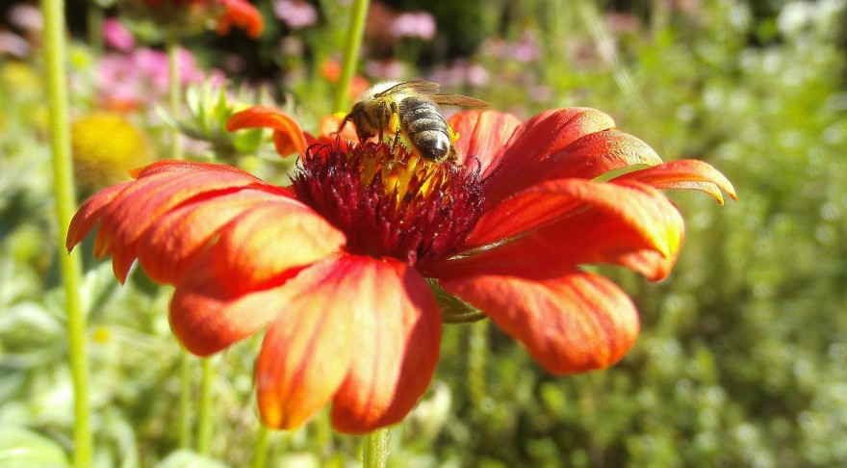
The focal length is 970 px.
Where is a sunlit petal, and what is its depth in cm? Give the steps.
Location: (577, 231)
Opposite edges: (436, 268), (680, 218)
Span in the image = √((680 - 436)² + (268 - 218)²) = 249 px
Real span ≈ 2.3 cm
Depth = focal length · real span / span in the image = 970 · 2.3 / 249 = 9.0 cm
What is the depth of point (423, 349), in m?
0.080
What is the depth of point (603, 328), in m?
0.080
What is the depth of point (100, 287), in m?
0.126
